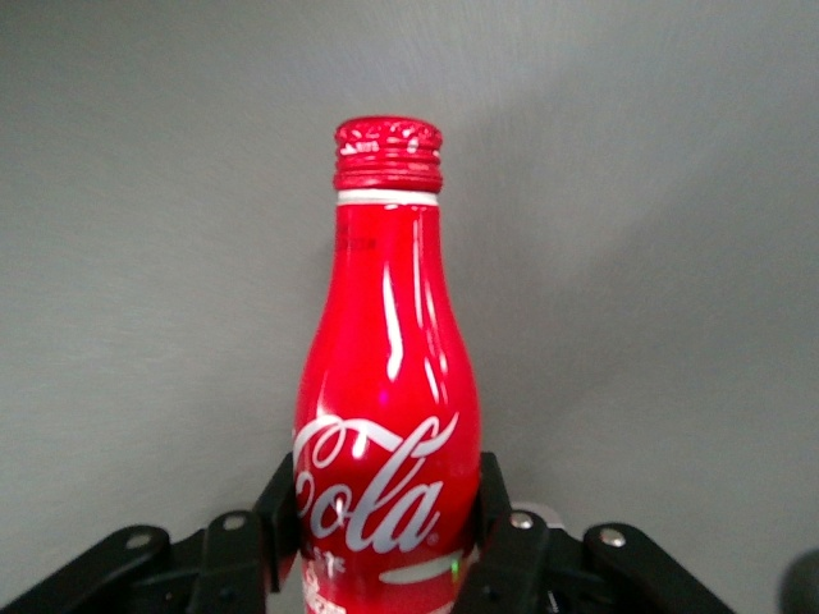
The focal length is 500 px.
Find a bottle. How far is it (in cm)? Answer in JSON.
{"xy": [388, 416], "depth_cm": 10.9}
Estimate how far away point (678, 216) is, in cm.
20.8
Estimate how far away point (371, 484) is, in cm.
11.0
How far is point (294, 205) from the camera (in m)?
0.199
